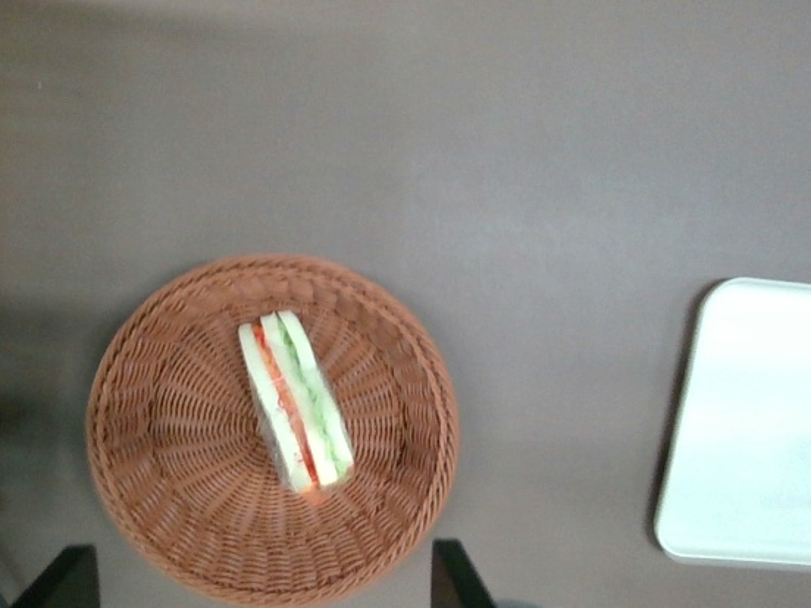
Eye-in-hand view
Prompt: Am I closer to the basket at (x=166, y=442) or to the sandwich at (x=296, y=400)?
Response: sandwich

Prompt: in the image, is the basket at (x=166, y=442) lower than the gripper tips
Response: no

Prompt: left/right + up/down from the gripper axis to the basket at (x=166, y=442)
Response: left by 5.5 inches / down by 2.9 inches

